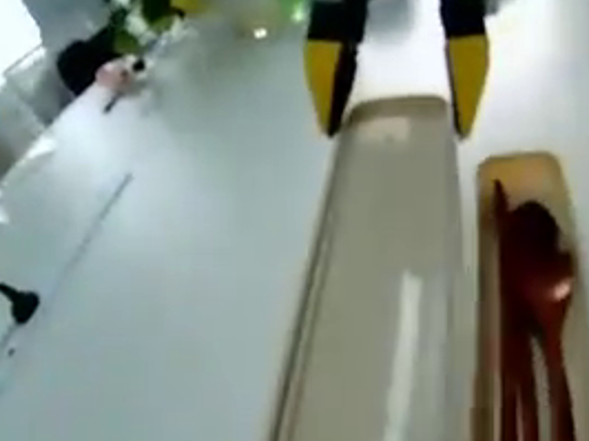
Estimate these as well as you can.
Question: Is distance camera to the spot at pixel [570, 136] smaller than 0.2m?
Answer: no

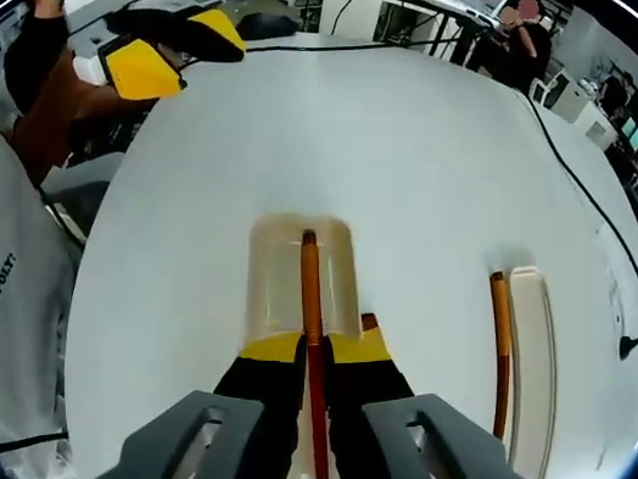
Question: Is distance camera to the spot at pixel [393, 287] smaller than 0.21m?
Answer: yes

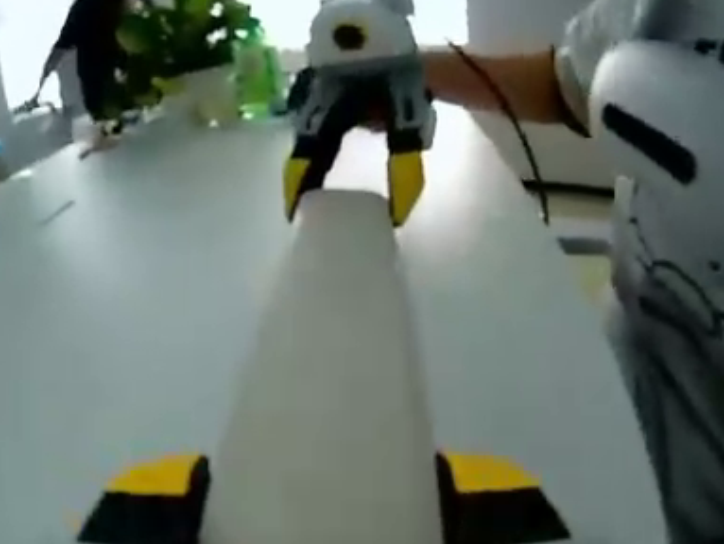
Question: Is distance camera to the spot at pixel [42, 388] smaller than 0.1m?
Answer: no

